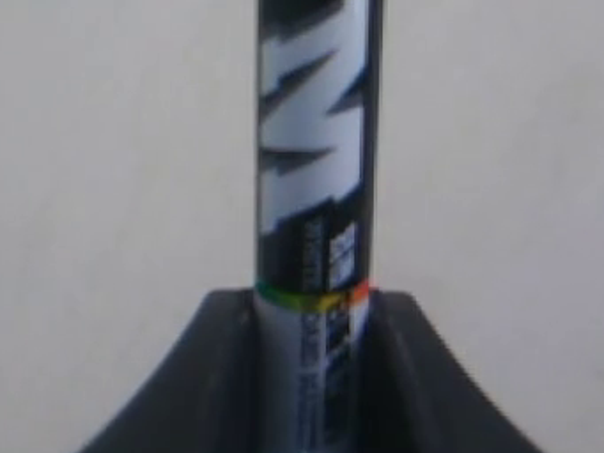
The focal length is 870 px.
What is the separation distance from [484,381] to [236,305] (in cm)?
12.2

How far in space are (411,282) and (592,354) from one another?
4.6 centimetres

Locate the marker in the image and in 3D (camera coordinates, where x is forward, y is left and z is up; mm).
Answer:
[321, 94], at (84, -2, 13)

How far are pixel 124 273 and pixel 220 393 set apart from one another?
13.7 cm

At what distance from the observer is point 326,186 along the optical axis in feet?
0.291

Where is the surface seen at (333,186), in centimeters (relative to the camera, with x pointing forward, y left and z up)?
(8.9, -0.3, 0.4)

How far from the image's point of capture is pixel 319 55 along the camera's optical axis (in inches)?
3.24

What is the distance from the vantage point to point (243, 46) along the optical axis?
21.6 centimetres

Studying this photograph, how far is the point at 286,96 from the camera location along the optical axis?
85 mm

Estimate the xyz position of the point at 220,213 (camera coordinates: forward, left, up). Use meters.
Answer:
(0.219, 0.020, 0.003)

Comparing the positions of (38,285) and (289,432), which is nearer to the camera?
(289,432)

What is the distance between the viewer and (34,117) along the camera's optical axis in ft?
0.726

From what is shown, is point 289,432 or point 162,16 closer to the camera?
point 289,432

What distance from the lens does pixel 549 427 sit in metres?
0.217

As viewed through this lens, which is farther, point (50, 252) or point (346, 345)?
point (50, 252)

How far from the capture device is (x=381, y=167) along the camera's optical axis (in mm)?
215

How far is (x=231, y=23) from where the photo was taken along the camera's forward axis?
0.709ft

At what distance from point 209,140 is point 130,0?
41 millimetres
